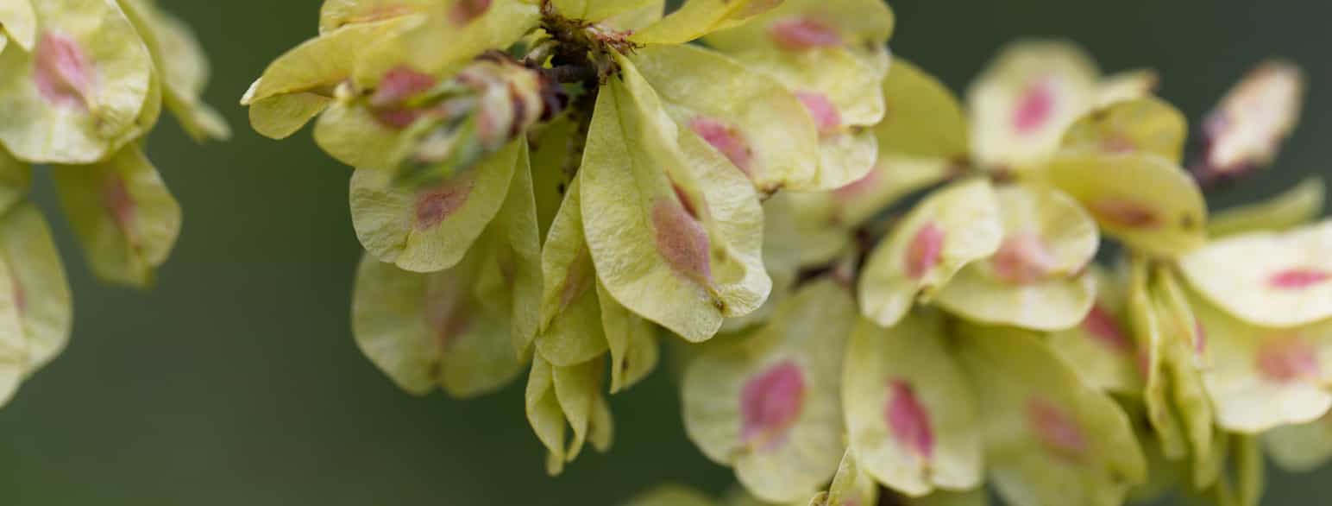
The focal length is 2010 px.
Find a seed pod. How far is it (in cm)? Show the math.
Position in the image: (668, 216)
Endpoints: (606, 88), (718, 328)
Size in the image = √((718 - 606)² + (328 - 88)²) = 265 px
Real size ≈ 1.6 cm
Distance = focal length × real size / size in the image = 2010 × 1.6 / 265 = 12.1 cm
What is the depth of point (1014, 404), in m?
0.148
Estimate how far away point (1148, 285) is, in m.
0.151
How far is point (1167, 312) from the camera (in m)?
0.147
